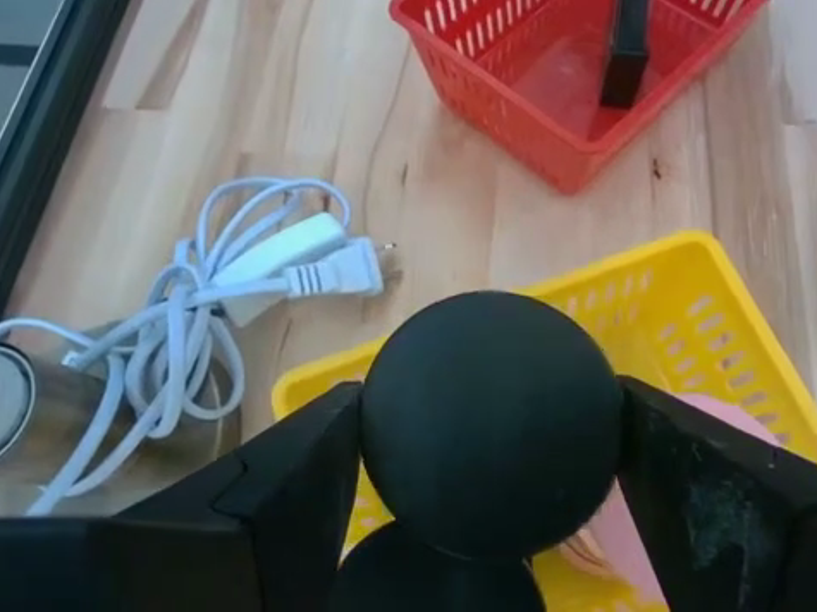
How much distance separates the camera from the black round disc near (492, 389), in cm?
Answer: 9.4
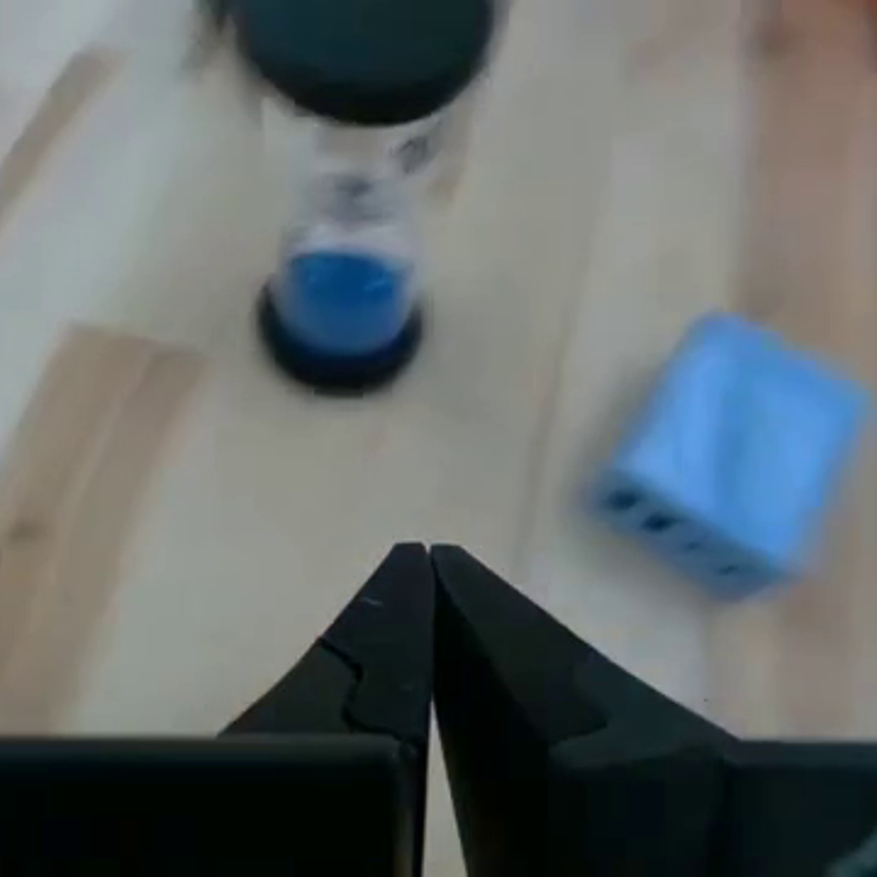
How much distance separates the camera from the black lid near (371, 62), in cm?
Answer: 12.5
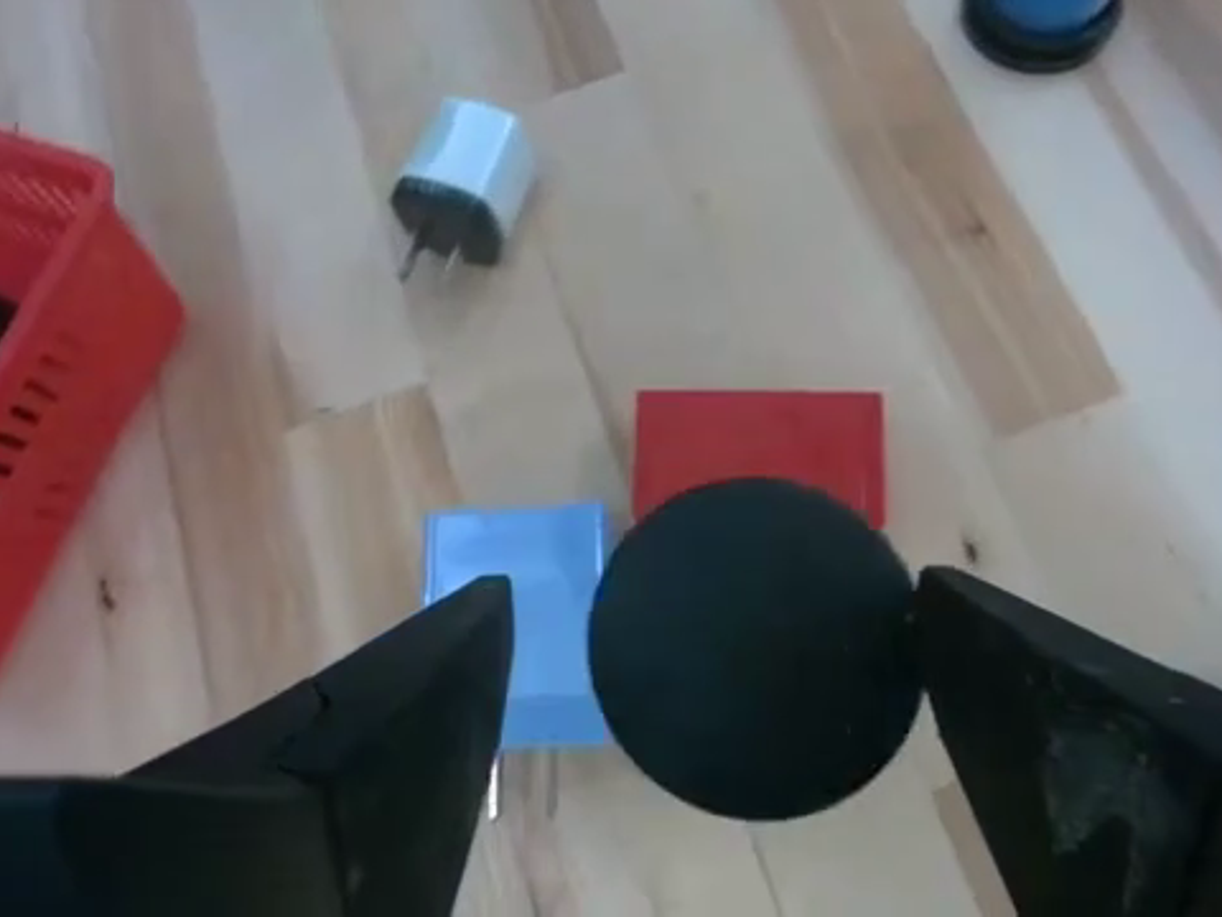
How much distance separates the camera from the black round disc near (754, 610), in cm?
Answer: 11.1
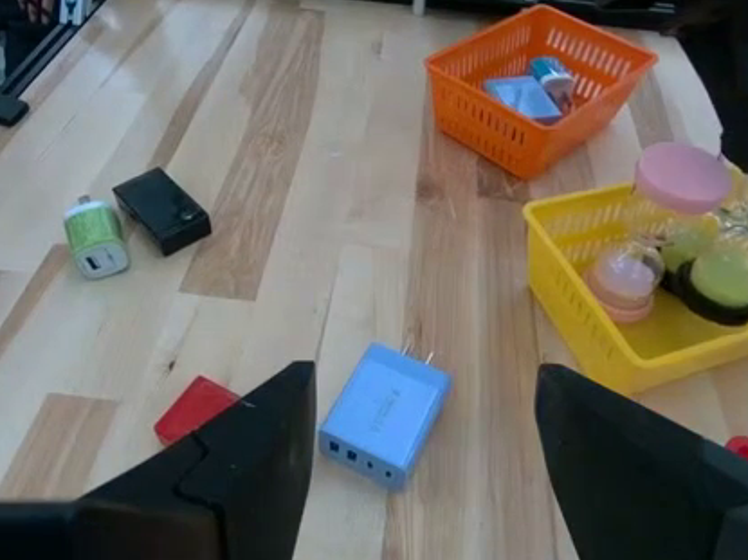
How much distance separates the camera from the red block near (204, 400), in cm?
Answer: 28.0
